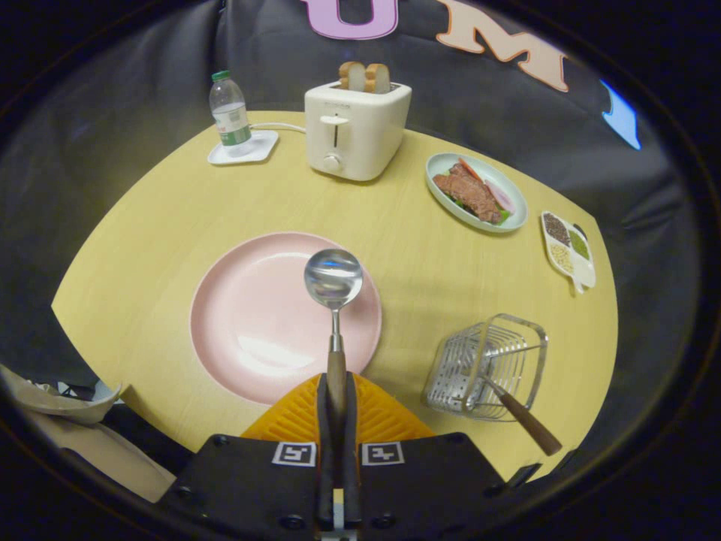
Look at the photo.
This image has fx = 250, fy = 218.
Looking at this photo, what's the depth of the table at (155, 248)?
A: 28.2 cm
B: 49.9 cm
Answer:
A
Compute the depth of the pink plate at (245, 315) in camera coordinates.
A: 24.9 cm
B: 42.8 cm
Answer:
A
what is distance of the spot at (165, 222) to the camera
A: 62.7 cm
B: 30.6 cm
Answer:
B
